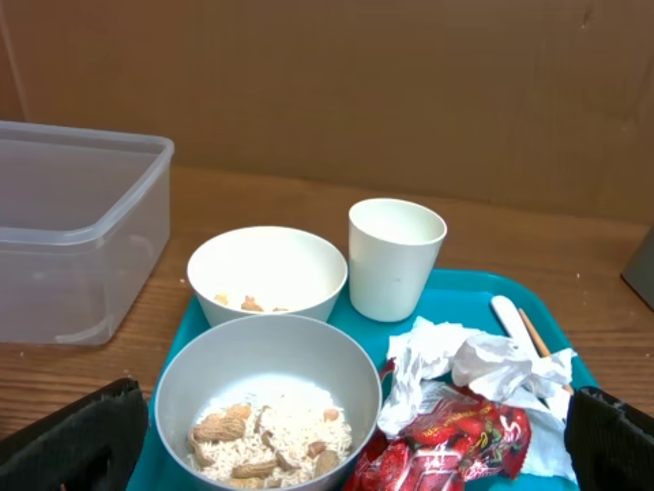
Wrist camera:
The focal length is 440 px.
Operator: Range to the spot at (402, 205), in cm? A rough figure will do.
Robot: 37
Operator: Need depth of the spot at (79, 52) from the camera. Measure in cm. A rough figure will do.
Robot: 56
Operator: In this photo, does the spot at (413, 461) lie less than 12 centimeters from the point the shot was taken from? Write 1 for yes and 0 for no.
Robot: 0
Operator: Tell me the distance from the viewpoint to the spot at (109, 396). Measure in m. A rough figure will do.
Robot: 0.09
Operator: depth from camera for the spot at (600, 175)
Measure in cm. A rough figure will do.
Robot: 58
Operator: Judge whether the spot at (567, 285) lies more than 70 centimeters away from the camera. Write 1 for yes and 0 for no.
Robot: 0
